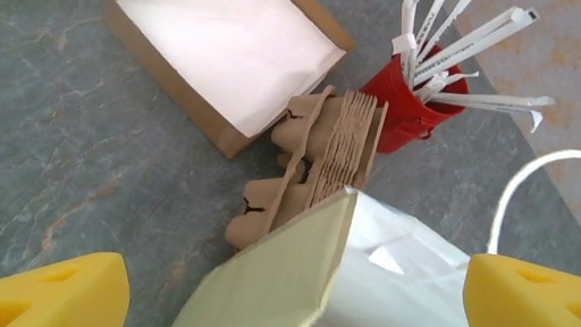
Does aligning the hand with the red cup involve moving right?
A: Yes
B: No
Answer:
A: Yes
